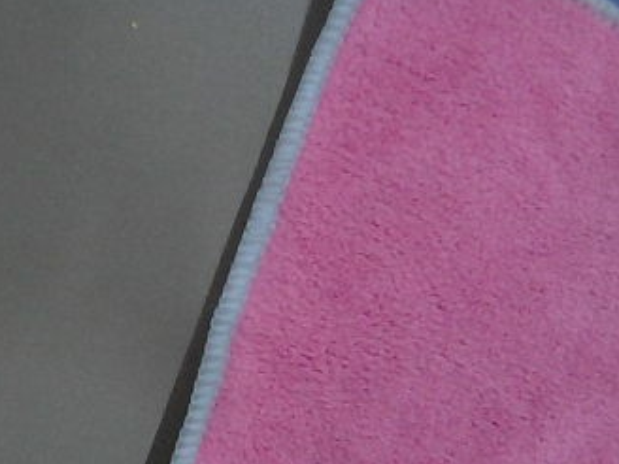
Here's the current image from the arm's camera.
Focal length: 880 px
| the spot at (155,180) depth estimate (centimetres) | 20.9 |
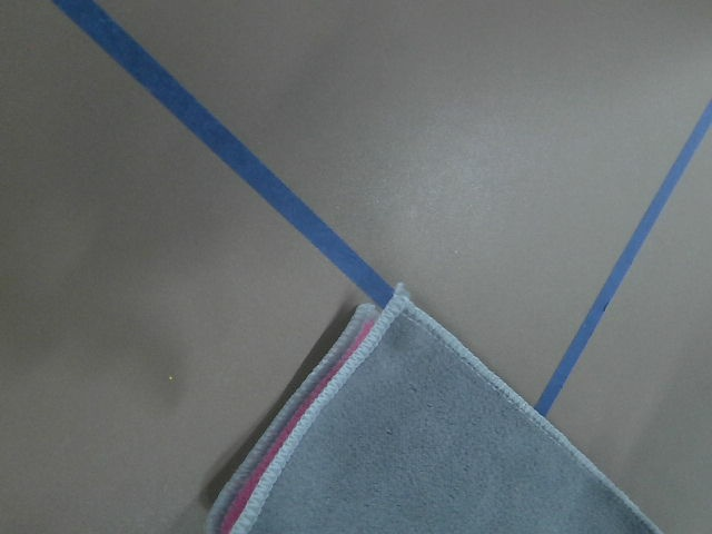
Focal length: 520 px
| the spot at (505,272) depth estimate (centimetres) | 25.7 |
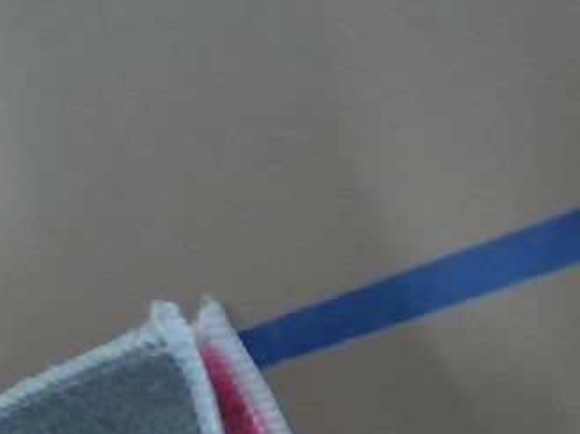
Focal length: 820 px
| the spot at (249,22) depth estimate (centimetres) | 18.2 |
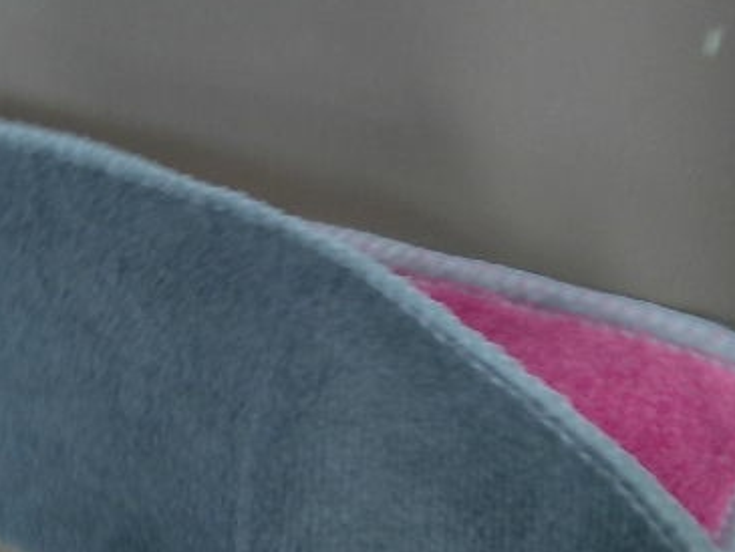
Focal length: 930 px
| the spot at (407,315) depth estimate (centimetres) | 19.5 |
